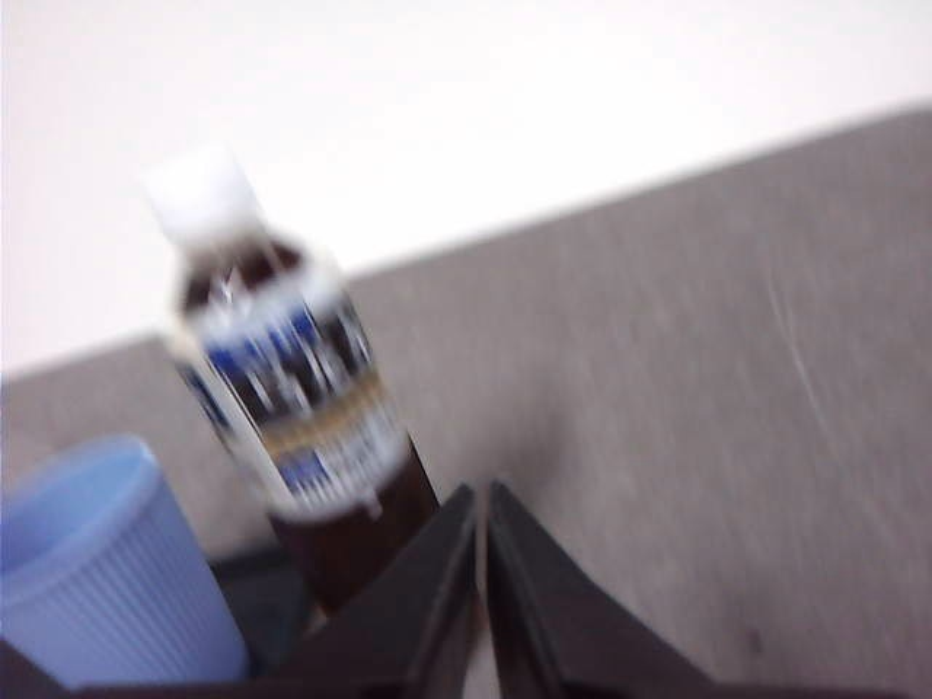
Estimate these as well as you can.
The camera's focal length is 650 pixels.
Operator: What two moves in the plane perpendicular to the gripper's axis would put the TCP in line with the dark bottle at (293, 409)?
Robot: left: 6.1 centimeters and down: 2.4 centimeters
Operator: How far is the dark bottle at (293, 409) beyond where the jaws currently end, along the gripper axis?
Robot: 8.8 centimeters
